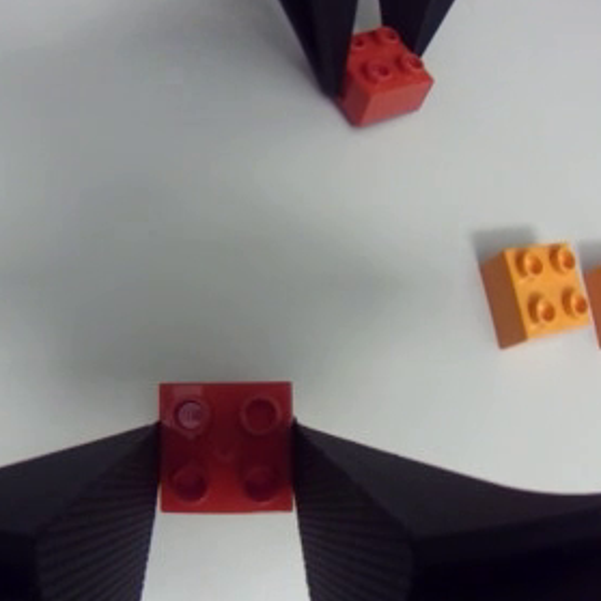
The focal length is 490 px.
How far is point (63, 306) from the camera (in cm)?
15.8
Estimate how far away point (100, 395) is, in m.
0.151
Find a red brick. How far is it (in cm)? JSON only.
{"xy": [225, 446], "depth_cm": 11.2}
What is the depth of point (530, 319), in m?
0.138
